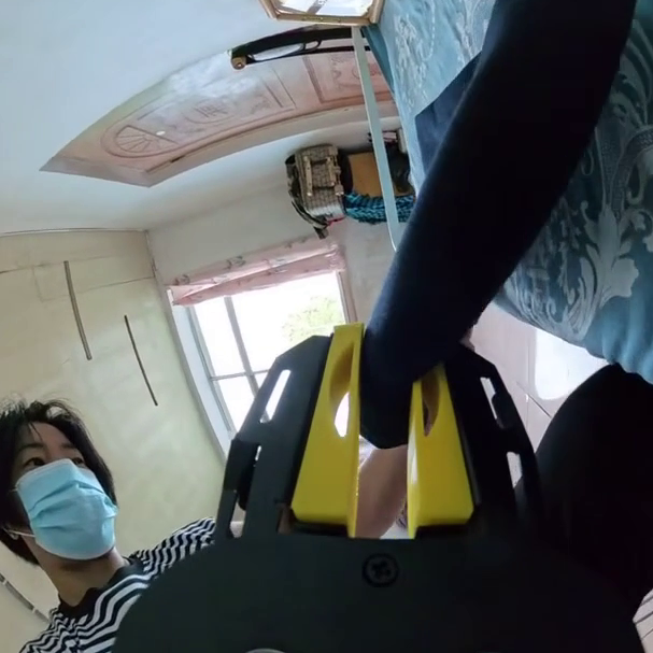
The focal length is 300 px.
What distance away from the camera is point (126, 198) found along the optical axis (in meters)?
2.142

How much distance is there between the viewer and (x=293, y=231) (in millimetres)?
2963

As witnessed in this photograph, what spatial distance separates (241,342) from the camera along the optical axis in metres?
3.743

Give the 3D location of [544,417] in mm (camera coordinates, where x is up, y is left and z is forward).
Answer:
(-430, -1006, 1136)

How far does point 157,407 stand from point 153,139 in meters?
2.747

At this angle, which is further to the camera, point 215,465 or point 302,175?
point 215,465

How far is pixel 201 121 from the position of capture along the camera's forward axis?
149.8 cm

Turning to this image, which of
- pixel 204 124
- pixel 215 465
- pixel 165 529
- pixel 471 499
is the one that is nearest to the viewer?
pixel 471 499

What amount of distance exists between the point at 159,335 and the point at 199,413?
118.4 centimetres

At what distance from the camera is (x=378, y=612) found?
3.6cm

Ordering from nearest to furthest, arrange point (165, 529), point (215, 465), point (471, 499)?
point (471, 499), point (165, 529), point (215, 465)

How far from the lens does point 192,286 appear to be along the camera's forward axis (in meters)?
3.369

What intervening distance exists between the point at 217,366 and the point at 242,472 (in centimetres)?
415.0

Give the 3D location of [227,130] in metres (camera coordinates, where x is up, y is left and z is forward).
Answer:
(1.242, 0.683, 1.715)

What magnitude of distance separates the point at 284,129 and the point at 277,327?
223.5 cm

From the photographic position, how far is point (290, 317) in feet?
11.493

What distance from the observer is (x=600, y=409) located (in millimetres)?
160

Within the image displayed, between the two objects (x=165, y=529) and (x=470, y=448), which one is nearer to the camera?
(x=470, y=448)

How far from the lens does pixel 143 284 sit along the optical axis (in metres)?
3.251

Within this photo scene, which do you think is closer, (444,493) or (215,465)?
(444,493)

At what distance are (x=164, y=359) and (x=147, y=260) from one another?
1.171m

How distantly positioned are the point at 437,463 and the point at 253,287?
3.246m

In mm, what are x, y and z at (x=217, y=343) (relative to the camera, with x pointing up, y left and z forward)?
(-208, 1401, 3834)
